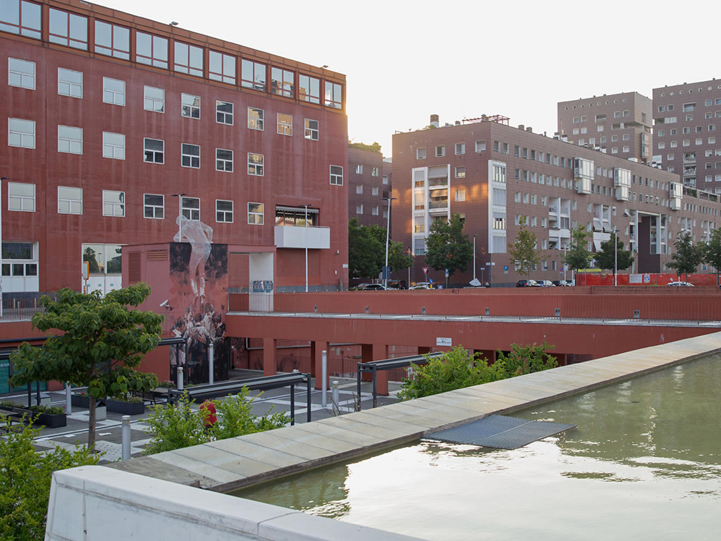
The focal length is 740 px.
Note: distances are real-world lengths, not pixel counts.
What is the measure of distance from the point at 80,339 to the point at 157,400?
10574mm

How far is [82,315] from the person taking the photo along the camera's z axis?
1767 cm

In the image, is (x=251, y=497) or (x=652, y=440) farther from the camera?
(x=652, y=440)

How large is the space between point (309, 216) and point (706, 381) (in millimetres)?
45773

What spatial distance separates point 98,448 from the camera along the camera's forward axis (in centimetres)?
1997

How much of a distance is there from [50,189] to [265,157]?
16.0 meters

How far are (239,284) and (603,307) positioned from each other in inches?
1241

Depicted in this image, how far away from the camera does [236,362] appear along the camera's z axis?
41014 mm

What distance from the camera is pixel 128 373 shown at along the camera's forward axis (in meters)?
18.8

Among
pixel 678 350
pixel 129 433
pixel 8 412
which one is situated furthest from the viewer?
pixel 8 412

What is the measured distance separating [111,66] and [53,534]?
4435 cm

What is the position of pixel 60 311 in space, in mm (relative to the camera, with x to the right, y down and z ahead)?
(-7710, 1049, 19121)

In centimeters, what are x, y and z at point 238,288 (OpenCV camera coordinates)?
(-836, 124, 5064)

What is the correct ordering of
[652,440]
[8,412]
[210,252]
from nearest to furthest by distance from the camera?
1. [652,440]
2. [8,412]
3. [210,252]

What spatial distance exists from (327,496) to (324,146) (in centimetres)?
5270

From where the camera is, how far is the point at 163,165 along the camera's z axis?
48184mm

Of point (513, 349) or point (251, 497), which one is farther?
point (513, 349)

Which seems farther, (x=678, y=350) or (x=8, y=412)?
(x=8, y=412)

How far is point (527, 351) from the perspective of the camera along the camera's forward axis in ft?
58.6

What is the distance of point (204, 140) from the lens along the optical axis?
50384 millimetres

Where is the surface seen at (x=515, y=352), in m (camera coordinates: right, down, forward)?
(3.86, 2.04, 18.31)

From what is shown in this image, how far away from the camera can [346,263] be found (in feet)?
194

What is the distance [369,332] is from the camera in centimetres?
3222
